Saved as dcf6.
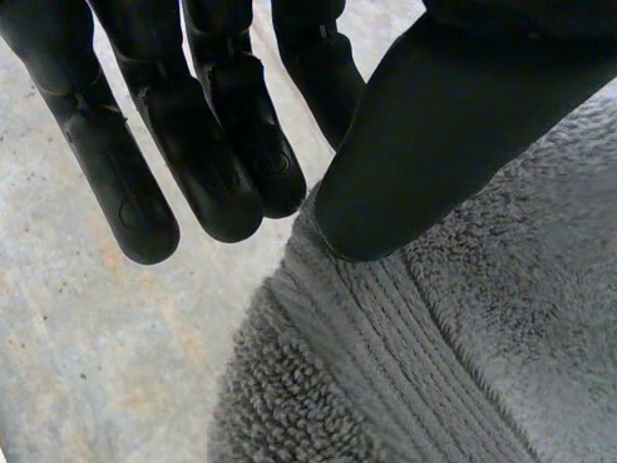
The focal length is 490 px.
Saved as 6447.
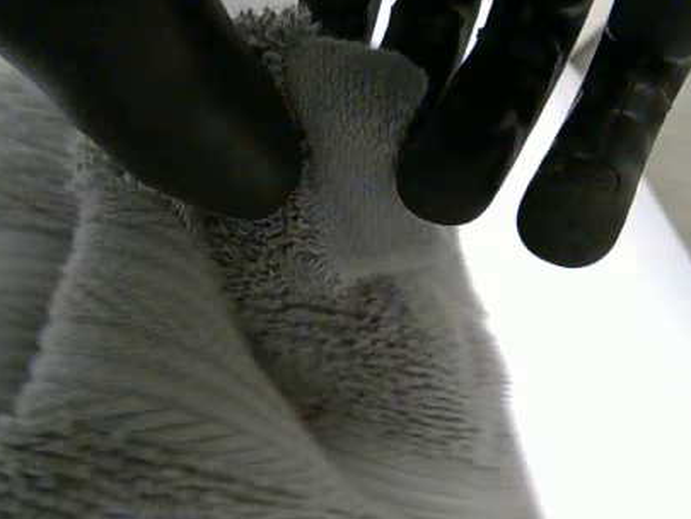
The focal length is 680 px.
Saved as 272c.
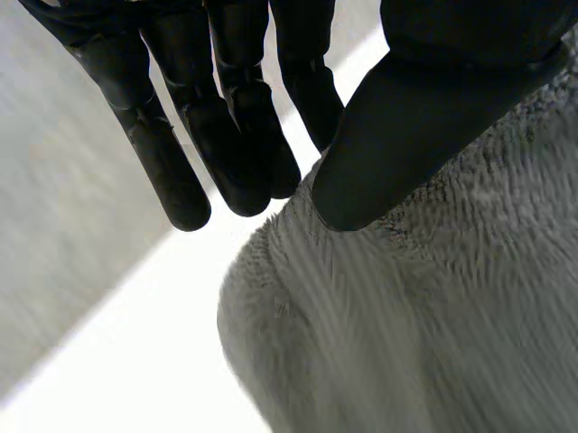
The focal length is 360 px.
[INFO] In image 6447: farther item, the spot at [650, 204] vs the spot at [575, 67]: The spot at [575, 67].
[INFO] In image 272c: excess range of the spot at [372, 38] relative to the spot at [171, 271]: 32.6 centimeters.
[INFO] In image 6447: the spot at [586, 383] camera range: 35.0 centimeters.
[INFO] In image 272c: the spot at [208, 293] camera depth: 37.5 centimeters.
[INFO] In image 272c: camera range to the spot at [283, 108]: 72.0 centimeters.
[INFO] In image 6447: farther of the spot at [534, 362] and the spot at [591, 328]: The spot at [591, 328].
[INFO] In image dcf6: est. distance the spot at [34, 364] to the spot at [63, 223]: 18.8 centimeters.
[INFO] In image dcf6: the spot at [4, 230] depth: 64.9 centimeters.
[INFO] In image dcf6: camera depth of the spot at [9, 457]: 58.9 centimeters.
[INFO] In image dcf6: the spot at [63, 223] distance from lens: 65.7 centimeters.
